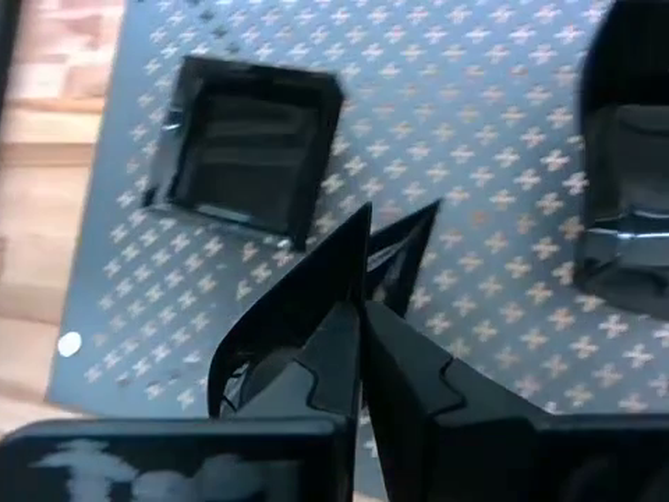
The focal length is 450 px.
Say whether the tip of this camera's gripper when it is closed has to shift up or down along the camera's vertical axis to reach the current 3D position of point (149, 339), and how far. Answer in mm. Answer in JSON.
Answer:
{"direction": "down", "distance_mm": 21}

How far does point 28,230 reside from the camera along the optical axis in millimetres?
410

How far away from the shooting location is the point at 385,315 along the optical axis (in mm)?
96

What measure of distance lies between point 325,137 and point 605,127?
0.303 feet

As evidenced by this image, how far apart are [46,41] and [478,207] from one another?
0.462 m

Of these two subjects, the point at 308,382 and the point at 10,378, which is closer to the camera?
the point at 308,382

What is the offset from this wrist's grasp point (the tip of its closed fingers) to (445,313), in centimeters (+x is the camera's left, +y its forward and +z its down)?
(-3.2, 5.7, 0.5)

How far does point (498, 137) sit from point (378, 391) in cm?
11.9

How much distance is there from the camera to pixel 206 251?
0.630 ft

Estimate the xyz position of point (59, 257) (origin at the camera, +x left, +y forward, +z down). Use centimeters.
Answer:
(24.7, 39.8, 0.6)

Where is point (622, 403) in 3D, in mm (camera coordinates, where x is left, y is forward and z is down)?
(-94, 150, 50)

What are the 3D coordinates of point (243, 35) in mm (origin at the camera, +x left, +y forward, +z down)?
(41, 199, -96)

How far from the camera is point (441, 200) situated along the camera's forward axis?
0.562ft

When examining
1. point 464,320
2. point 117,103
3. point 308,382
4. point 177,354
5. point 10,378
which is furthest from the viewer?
point 10,378

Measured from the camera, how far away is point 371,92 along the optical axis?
182 mm

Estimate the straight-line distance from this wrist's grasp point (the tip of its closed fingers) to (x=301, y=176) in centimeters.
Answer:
7.3

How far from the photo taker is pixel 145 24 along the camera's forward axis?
212 millimetres

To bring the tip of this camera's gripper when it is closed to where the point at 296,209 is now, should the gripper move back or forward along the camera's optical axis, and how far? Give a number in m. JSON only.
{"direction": "forward", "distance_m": 0.053}

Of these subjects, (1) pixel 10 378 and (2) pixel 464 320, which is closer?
(2) pixel 464 320

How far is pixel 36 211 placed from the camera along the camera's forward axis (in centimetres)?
40.9

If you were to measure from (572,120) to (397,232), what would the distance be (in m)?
0.074

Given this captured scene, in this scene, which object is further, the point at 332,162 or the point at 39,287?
the point at 39,287

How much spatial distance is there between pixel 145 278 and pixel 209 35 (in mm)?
113

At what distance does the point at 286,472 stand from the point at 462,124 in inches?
6.36

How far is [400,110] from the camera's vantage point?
17.8 cm

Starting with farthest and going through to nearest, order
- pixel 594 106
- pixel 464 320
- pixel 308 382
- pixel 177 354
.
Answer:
pixel 177 354, pixel 464 320, pixel 594 106, pixel 308 382

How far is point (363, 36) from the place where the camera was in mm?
185
